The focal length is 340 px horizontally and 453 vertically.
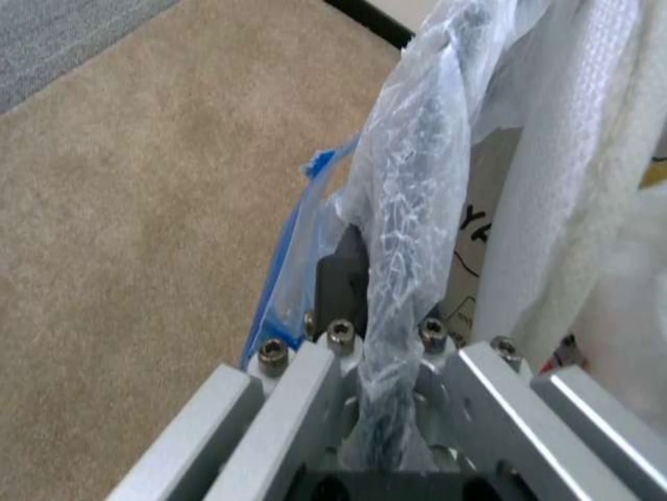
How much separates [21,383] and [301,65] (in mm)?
630

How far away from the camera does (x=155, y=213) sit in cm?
47.7

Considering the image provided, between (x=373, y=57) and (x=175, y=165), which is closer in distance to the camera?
(x=175, y=165)

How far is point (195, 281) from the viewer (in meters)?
0.451

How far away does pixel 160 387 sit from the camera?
0.380 m

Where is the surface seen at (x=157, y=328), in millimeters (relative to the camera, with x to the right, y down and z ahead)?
(-212, 69, 408)

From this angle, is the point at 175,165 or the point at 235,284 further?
the point at 175,165

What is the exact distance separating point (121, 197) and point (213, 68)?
287 millimetres

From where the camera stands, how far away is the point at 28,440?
0.324 m

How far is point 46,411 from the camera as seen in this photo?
0.338 metres

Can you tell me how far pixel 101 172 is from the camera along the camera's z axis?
0.479m

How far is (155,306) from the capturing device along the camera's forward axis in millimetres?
419

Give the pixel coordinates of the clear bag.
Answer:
[410, 195]

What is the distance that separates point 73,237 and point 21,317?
0.090 meters

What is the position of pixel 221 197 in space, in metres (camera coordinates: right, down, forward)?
(-0.172, -0.064, 0.524)

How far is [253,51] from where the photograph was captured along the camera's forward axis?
71.8 cm

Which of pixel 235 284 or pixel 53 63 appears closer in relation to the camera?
pixel 235 284

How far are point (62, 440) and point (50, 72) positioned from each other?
0.450 meters
